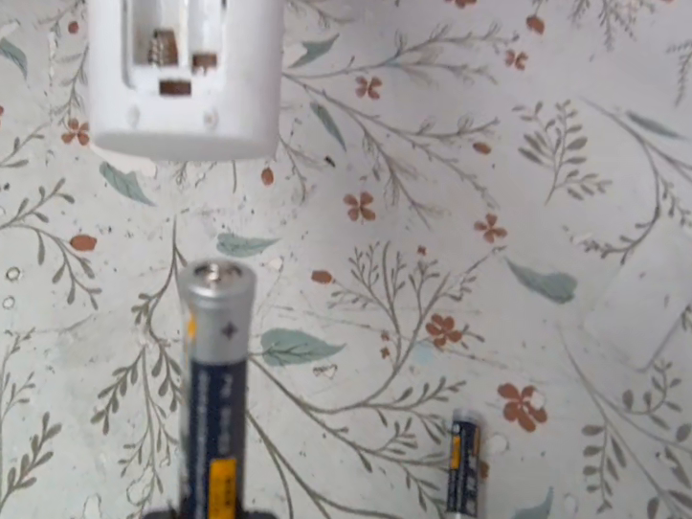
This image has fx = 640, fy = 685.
What's the 3D distance the point at (x=165, y=16) to the point at (x=653, y=40)?
a) 106.8 cm b) 28.7 cm c) 55.4 cm
b

What's the 3D distance the point at (x=554, y=176) to the point at (x=133, y=205)?
a) 18.6 cm b) 29.0 cm c) 11.9 cm d) 45.3 cm
a

What's the 3D distance the point at (x=676, y=35) to the point at (x=467, y=5)?
a) 5.0 cm b) 10.2 cm c) 21.0 cm
b

